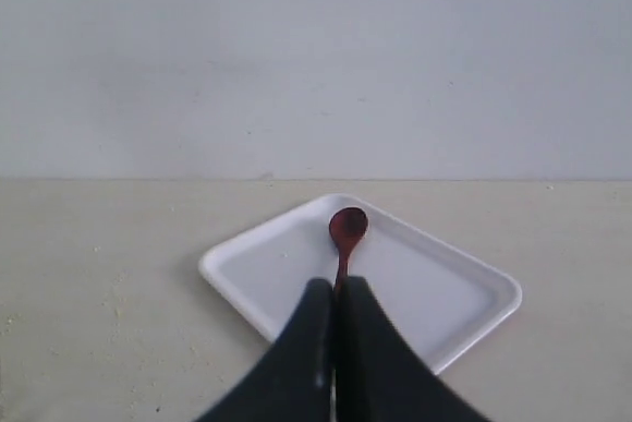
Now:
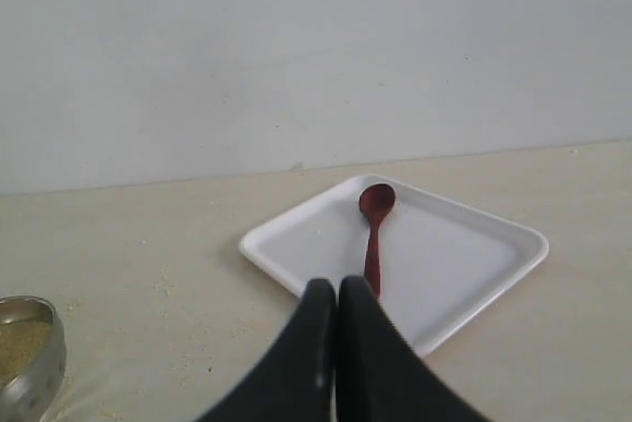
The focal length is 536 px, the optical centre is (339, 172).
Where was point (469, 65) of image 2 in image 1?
[453, 92]
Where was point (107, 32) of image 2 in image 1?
[72, 18]
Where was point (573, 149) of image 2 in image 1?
[549, 186]
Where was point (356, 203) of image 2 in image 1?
[327, 227]
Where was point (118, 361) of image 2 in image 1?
[57, 391]
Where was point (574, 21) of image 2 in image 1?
[564, 58]
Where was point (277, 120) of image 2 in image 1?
[249, 128]
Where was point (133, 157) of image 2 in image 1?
[91, 152]
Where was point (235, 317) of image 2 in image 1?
[190, 349]
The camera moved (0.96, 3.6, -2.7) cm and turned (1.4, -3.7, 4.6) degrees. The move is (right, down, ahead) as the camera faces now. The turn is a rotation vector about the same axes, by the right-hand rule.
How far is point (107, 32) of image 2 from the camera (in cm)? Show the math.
In image 1: (72, 18)
Lens distortion: small
Corrected for the turn = (72, 18) rotated by (-1.4, 3.7, -4.6) degrees = (105, 56)
Disparity in y = 56 - 32 = 24 px
Pixels from centre = 56 - 172 = -116 px
Depth = (focal length * move down - pixels from centre * move ahead) / disparity = (536 * 3.6 - (-116) * (-2.7)) / 24 = (1929.6 - 313.2) / 24 = 1616.4 / 24 = 67.4 cm
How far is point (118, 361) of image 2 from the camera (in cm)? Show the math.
In image 1: (57, 391)
Lens distortion: small
Corrected for the turn = (57, 391) rotated by (-1.4, 3.7, -4.6) degrees = (115, 420)
Disparity in y = 420 - 361 = 59 px
Pixels from centre = 420 - 172 = 248 px
Depth = (focal length * move down - pixels from centre * move ahead) / disparity = (536 * 3.6 - 248 * (-2.7)) / 59 = (1929.6 - (-669.6)) / 59 = 2599.2 / 59 = 44.1 cm
